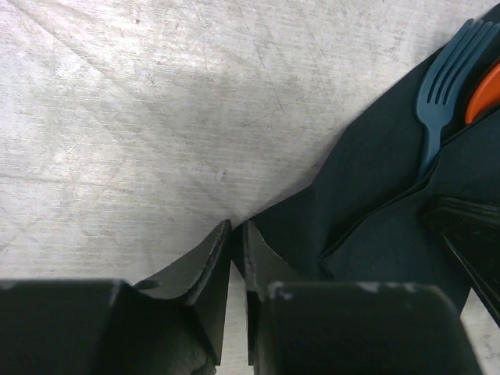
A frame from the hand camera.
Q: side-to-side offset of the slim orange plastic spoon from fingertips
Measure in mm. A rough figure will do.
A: 120mm to the right.
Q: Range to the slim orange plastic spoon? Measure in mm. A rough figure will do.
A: Roughly 148mm.
